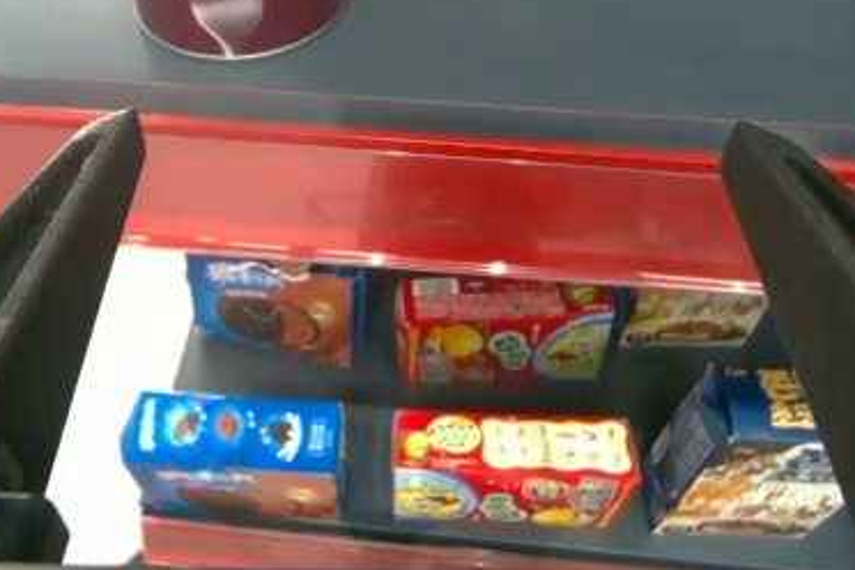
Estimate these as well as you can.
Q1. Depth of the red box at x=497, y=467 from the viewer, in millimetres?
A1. 481 millimetres

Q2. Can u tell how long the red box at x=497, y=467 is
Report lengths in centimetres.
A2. 15.5 centimetres

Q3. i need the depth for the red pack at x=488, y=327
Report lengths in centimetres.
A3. 56.3 centimetres

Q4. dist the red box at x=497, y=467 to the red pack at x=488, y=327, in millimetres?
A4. 111 millimetres

